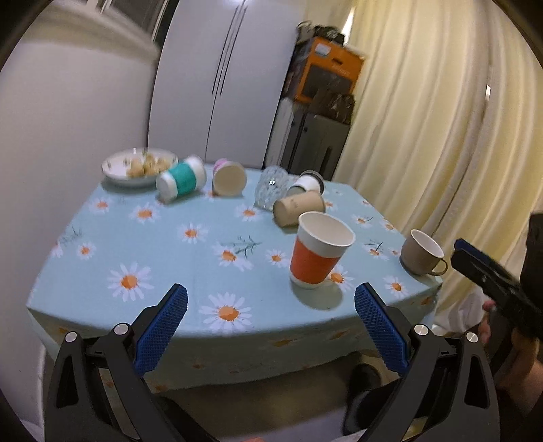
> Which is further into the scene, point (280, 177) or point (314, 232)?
point (280, 177)
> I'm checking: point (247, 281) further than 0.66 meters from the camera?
no
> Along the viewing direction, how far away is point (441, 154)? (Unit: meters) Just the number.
0.708
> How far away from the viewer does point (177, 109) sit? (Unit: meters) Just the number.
1.303
